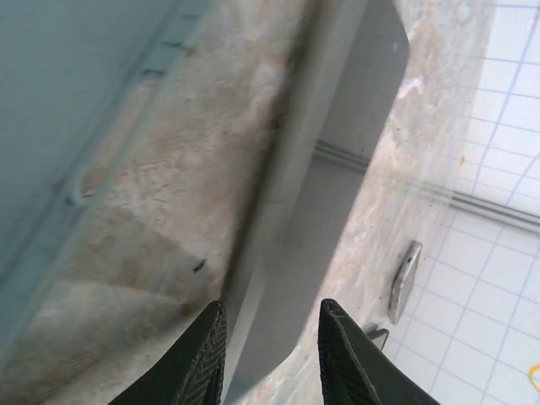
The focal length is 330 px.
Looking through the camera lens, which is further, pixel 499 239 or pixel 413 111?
pixel 499 239

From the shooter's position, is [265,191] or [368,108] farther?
[368,108]

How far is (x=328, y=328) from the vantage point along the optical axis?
88mm

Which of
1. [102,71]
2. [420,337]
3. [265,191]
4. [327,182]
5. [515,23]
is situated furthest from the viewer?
[420,337]

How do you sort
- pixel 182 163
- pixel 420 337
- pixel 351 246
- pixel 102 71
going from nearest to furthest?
pixel 102 71, pixel 182 163, pixel 351 246, pixel 420 337

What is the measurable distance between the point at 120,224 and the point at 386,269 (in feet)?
1.092

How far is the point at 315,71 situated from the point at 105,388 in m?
0.104

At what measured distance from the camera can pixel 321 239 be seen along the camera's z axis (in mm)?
159

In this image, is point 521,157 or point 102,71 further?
point 521,157

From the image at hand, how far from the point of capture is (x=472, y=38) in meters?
0.289

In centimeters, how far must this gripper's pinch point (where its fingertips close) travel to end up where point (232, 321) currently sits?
2.2

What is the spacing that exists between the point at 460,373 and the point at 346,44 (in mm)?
805

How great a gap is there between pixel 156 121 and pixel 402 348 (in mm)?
830

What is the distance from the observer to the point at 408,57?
0.170 metres

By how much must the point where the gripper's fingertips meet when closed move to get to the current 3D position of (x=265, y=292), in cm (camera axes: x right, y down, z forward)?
(-0.3, 0.1, 3.3)

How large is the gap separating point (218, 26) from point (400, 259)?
39.7 centimetres

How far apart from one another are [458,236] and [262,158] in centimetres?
82.7

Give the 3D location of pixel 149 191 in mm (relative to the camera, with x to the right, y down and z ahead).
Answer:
(-25, -3, 68)

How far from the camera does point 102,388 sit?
0.252 feet

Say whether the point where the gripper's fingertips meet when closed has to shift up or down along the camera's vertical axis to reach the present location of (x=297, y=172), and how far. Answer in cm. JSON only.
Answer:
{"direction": "up", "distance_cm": 4.4}

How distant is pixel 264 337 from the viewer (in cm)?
14.5

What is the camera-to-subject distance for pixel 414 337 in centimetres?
74.4

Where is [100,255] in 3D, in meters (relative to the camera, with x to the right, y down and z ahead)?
(-0.033, 0.010, 0.064)

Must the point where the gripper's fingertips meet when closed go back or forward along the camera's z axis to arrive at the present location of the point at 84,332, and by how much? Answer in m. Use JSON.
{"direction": "back", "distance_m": 0.028}

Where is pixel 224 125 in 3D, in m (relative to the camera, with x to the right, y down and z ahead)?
(-0.011, -0.019, 0.079)

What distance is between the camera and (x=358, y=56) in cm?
12.2

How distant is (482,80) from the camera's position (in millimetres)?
456
